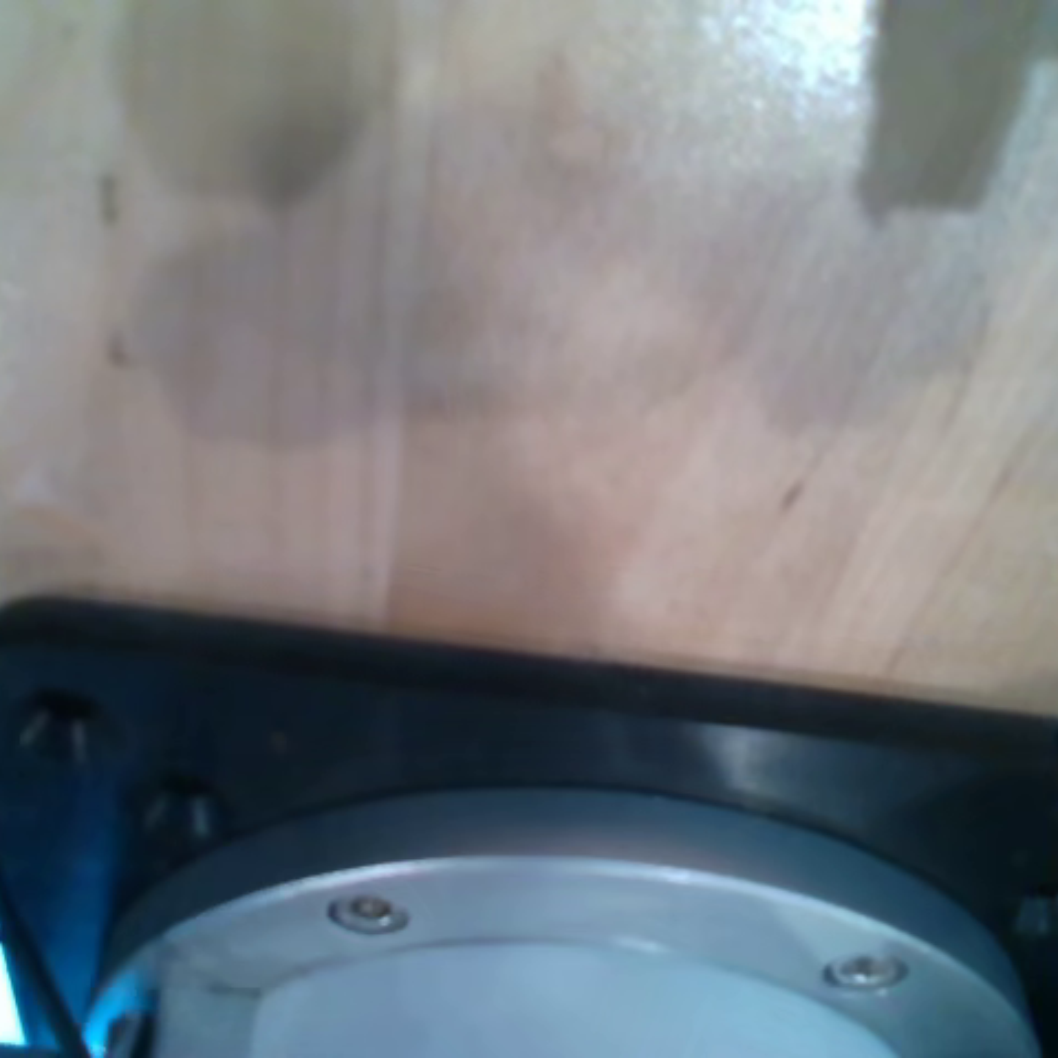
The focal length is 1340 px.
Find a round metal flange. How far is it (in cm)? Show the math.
Pixel: (435, 924)
Endpoints: (120, 924), (977, 924)
Size in the image = 977 − 120 = 857 px
True size ≈ 9.7 cm
Depth = focal length × true size ÷ size in the image = 1340 × 9.7 ÷ 857 = 15.2 cm
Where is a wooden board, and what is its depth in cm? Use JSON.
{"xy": [699, 331], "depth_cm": 10.6}
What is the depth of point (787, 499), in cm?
11.8
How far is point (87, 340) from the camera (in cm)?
11.1
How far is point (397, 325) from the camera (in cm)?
10.8
